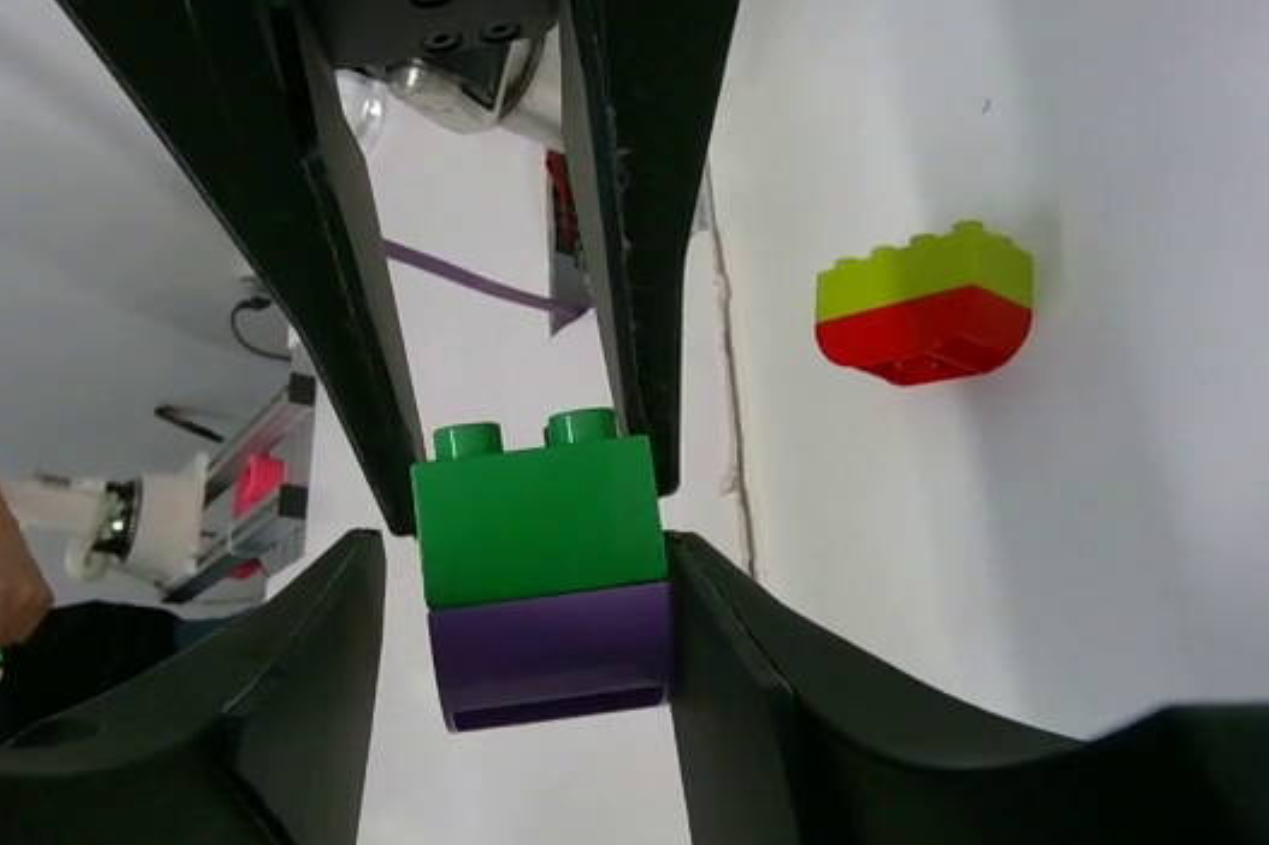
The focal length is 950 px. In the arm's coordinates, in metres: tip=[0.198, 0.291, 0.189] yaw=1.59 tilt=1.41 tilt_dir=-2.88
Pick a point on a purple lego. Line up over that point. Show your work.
Purple lego: pixel (571, 656)
Going straight down, the gripper lands at: (1147, 666)
Gap right in the image ≈ 0.019 m (measured parallel to the ground, though from here the point appears left of the landing spot)
Gap up in the image ≈ -0.019 m
Image right, in the arm's axes = (cos(yaw), sin(yaw)) = (cos(1.59), sin(1.59)) = (-0.019, 1.000)
Image up, in the arm's axes = (-sin(yaw), cos(yaw)) = (-1.000, -0.019)
Move = gap right × image right + gap up × image up = 0.019 × (-0.019, 1.000) + (-0.019) × (-1.000, -0.019) = (0.019, 0.019) m
Goal = tip + move = (0.198, 0.291) + (0.019, 0.019) = (0.217, 0.310) m
Distance to move = √(0.019² + 0.019²) = 0.027 m
Lined up to begin with (within 0.02 m)? 0.027 ≥ 0.02, so no
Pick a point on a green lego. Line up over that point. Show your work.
Green lego: pixel (555, 518)
Going straight down, the gripper lands at: (1147, 666)
Gap right in the image ≈ 0.025 m (measured parallel to the ground, though from here the point appears left of the landing spot)
Gap up in the image ≈ -0.002 m
Image right, in the arm's axes = (cos(yaw), sin(yaw)) = (cos(1.59), sin(1.59)) = (-0.019, 1.000)
Image up, in the arm's axes = (-sin(yaw), cos(yaw)) = (-1.000, -0.019)
Move = gap right × image right + gap up × image up = 0.025 × (-0.019, 1.000) + (-0.002) × (-1.000, -0.019) = (0.002, 0.025) m
Goal = tip + move = (0.198, 0.291) + (0.002, 0.025) = (0.200, 0.316) m
Distance to move = √(0.002² + 0.025²) = 0.025 m
Lined up to begin with (within 0.02 m)? 0.025 ≥ 0.02, so no
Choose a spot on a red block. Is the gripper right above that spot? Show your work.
Red block: pixel (957, 333)
Going straight down, the gripper lands at: (1147, 666)
Gap right in the image ≈ -0.016 m
Gap up in the image ≈ 0.101 m
Image right, in the arm's axes = (cos(yaw), sin(yaw)) = (cos(1.59), sin(1.59)) = (-0.019, 1.000)
Image up, in the arm's axes = (-sin(yaw), cos(yaw)) = (-1.000, -0.019)
Move = gap right × image right + gap up × image up = -0.016 × (-0.019, 1.000) + 0.101 × (-1.000, -0.019) = (-0.101, -0.018) m
Goal = tip + move = (0.198, 0.291) + (-0.101, -0.018) = (0.097, 0.273) m
Distance to move = √((-0.101)² + (-0.018)²) = 0.103 m
Lined up (within 0.02 m)? 0.103 ≥ 0.02, so no
